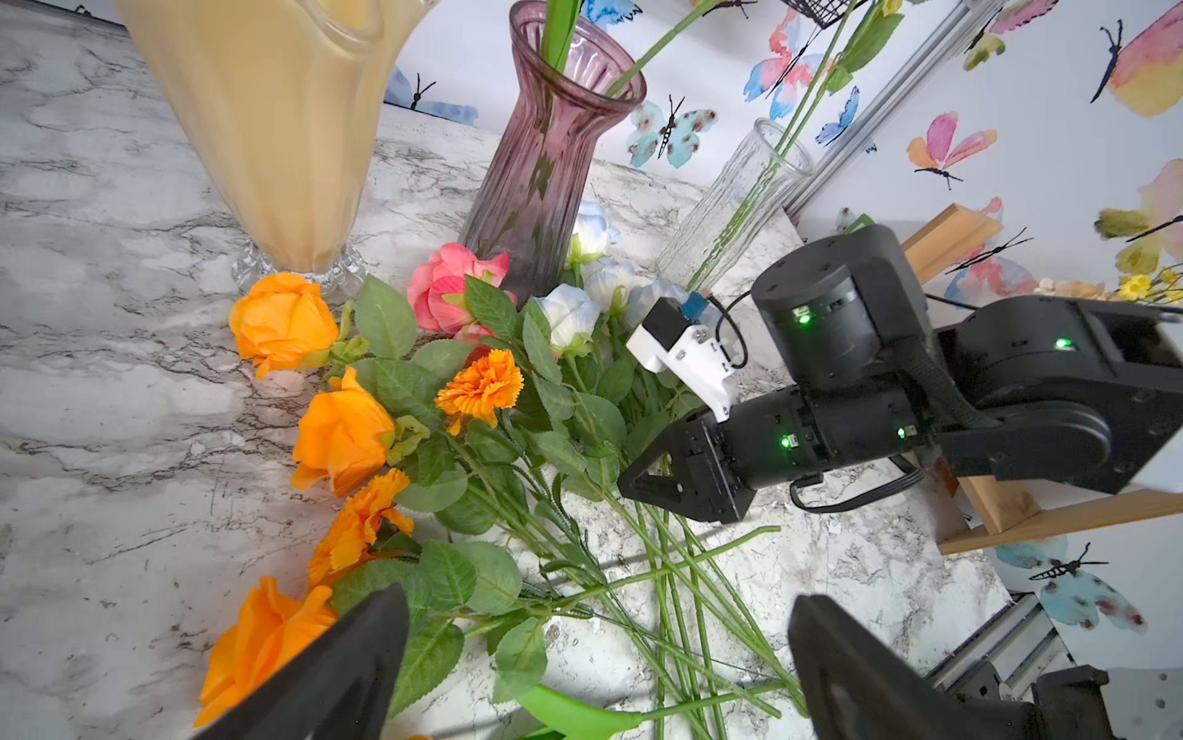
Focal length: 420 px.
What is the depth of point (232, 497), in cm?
26.0
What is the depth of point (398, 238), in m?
0.402
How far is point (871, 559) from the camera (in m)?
0.478
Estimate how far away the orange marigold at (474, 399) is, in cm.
28.5
